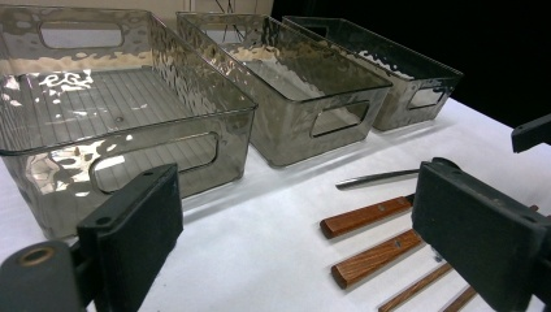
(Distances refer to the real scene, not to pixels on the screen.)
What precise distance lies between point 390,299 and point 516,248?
0.160 metres

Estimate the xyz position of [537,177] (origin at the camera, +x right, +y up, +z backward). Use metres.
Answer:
(0.345, -0.029, -0.366)

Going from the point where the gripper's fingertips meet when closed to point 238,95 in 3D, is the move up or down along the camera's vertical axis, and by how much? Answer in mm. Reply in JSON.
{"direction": "up", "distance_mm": 56}

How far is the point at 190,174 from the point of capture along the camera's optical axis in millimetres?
214

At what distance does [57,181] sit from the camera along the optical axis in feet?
0.509

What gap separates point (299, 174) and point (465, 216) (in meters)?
0.212

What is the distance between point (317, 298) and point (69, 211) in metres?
0.165

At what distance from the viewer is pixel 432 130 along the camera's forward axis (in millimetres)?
417

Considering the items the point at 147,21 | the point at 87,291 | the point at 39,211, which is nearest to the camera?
the point at 87,291

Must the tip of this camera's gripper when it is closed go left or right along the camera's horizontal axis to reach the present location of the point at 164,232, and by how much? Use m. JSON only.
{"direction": "left", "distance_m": 0.044}

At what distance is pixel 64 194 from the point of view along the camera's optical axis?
0.530 feet

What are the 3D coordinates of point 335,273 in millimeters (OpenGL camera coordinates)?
(43, -82, -194)

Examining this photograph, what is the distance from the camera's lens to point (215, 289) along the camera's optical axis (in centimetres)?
17.6

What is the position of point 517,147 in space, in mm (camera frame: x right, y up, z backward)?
(227, 7, -259)

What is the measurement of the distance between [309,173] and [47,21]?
33.5 centimetres

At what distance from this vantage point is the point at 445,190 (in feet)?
0.238

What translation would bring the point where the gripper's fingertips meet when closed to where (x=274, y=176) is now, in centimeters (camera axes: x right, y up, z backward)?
(-1.0, -1.3, -15.9)

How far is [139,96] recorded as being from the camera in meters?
0.335

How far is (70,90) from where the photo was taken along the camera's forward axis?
31.9 centimetres

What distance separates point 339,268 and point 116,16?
37.9cm

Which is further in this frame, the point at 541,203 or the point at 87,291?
the point at 541,203

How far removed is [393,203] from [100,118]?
0.300 metres

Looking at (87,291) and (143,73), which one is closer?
(87,291)

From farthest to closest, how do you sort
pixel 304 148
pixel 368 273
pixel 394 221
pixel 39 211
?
pixel 304 148 → pixel 394 221 → pixel 368 273 → pixel 39 211

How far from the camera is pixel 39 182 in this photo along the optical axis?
0.150 meters

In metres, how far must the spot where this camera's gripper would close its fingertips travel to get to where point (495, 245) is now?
0.065

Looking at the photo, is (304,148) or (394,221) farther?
(304,148)
